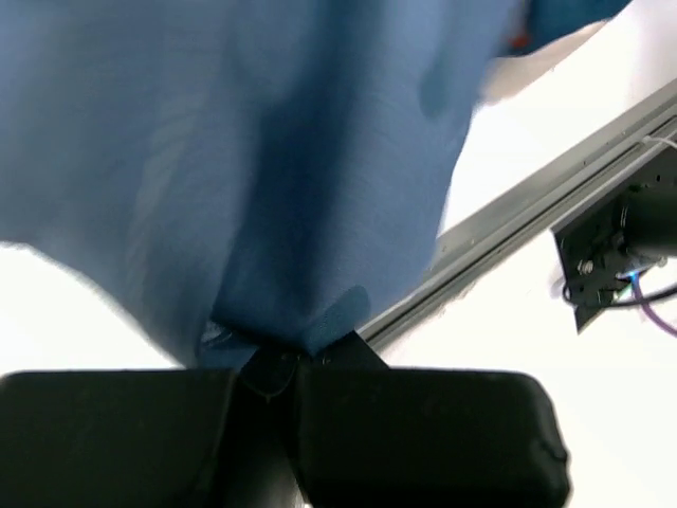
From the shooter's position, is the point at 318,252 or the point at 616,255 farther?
the point at 616,255

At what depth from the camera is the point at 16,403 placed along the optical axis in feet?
0.11

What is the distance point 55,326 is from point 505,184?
310mm

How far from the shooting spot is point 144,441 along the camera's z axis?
0.102ft

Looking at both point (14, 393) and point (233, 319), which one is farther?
point (233, 319)

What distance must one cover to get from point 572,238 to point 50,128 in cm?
36.9

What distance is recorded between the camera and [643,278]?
0.43 metres

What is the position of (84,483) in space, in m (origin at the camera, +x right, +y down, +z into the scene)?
(-0.018, 0.016, 0.029)

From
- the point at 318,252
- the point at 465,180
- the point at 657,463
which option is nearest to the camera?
the point at 318,252

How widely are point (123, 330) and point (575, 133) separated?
0.38m

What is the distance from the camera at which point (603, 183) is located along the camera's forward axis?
380 millimetres

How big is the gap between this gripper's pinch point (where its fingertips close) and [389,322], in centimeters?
15.2

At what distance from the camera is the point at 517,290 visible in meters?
0.34

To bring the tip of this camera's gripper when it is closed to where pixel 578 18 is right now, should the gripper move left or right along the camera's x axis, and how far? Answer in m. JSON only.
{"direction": "right", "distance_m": 0.127}

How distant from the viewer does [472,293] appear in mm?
315

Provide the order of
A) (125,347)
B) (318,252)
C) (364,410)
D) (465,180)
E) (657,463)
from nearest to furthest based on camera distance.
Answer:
1. (364,410)
2. (318,252)
3. (125,347)
4. (465,180)
5. (657,463)

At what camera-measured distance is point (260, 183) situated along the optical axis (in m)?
0.12

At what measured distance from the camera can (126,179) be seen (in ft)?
0.40

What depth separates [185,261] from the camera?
116 mm

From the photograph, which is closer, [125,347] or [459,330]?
[125,347]

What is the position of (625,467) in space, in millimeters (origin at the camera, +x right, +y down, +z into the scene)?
(312, 228, 447)

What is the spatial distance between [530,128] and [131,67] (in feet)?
1.01

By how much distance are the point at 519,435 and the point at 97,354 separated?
0.733ft

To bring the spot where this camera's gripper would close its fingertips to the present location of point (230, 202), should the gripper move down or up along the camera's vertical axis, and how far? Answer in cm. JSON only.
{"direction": "up", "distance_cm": 3.2}

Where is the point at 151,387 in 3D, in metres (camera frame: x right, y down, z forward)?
(-0.015, 0.011, 0.034)

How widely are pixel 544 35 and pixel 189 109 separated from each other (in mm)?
198

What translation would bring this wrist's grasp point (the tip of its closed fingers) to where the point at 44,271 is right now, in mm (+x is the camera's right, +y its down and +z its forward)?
(-131, -10, 43)
